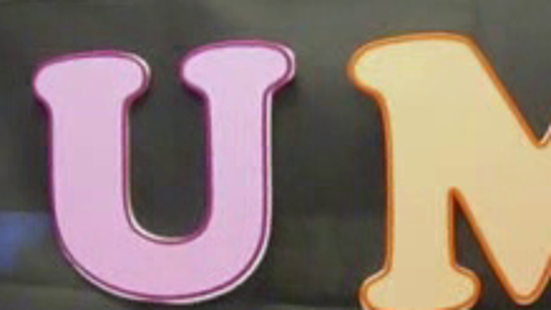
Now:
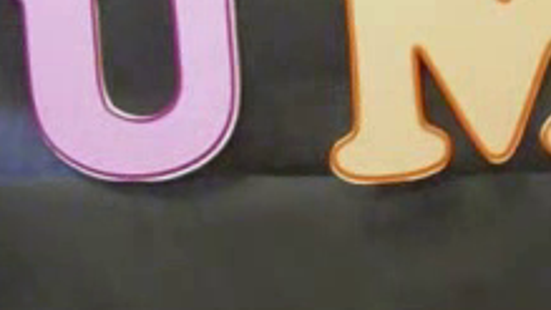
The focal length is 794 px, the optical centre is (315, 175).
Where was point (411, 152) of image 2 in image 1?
[440, 291]
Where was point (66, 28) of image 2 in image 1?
[95, 142]
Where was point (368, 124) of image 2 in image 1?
[400, 262]
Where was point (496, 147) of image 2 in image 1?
[524, 289]
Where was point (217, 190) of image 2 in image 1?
out of view
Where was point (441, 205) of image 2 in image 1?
out of view
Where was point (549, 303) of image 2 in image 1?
out of view
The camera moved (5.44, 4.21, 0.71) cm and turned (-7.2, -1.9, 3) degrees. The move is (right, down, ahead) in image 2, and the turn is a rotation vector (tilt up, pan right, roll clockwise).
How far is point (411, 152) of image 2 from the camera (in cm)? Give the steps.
In image 1: (440, 291)
Lens distortion: too large to triangulate
Depth ~ 70.6 cm
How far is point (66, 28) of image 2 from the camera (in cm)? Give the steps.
In image 1: (95, 142)
Lens distortion: too large to triangulate
Depth ~ 78.6 cm
